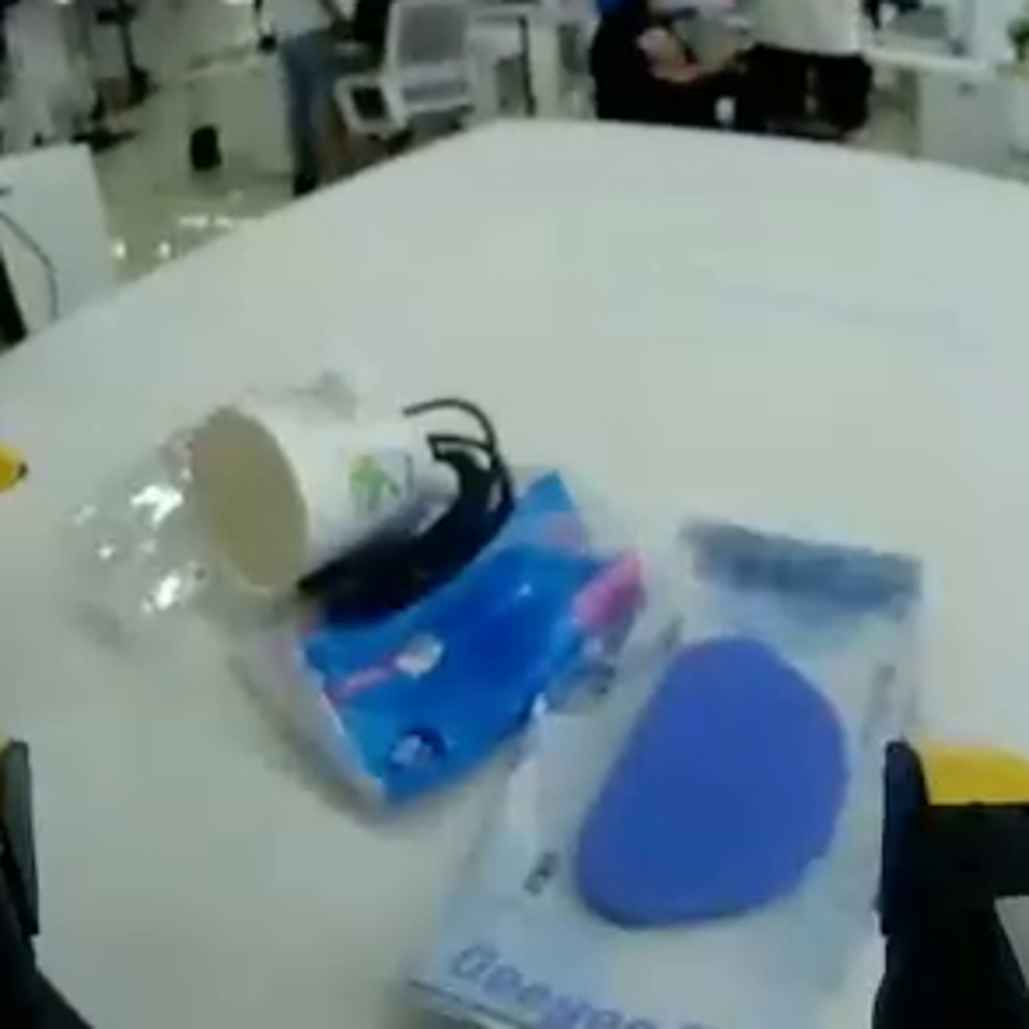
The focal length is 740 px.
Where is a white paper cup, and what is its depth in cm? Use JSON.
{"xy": [306, 477], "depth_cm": 25.2}
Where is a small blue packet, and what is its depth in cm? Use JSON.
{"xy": [407, 701], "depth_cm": 24.0}
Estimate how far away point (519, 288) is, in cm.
55.6
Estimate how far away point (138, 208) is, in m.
4.023
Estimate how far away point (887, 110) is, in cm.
247.9
